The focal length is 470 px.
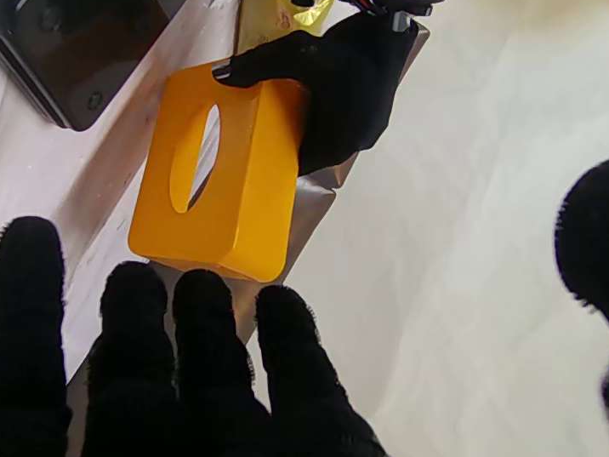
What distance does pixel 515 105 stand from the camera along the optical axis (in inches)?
35.08

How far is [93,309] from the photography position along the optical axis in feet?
1.704

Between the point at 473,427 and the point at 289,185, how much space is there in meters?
0.494

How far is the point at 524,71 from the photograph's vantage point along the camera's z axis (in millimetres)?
925

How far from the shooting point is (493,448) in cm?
67.4

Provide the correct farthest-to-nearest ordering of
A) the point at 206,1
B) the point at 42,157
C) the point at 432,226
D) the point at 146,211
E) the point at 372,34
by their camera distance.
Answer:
the point at 432,226 > the point at 206,1 > the point at 146,211 > the point at 372,34 > the point at 42,157

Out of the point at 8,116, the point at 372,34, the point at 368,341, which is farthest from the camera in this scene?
the point at 368,341

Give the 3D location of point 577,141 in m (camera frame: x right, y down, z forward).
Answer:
(0.462, -0.153, 0.884)

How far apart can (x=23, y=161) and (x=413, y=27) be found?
262 mm

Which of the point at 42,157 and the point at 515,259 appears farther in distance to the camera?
the point at 515,259

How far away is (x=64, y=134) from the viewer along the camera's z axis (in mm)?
266

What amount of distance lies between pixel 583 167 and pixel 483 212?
8.29 inches

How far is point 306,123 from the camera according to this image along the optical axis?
0.361 meters

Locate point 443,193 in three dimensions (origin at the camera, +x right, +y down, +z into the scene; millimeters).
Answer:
(218, -58, 797)

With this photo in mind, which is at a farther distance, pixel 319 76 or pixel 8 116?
pixel 319 76

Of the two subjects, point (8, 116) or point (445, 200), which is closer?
point (8, 116)

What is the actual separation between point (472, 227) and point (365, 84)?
520mm

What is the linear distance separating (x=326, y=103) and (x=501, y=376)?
1.779ft

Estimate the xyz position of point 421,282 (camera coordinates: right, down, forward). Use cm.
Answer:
(16.7, 7.9, 73.3)

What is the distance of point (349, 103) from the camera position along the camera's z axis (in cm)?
32.4

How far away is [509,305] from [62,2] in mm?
722

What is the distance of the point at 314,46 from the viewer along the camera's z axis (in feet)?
0.995

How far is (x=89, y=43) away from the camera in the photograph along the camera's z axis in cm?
20.9
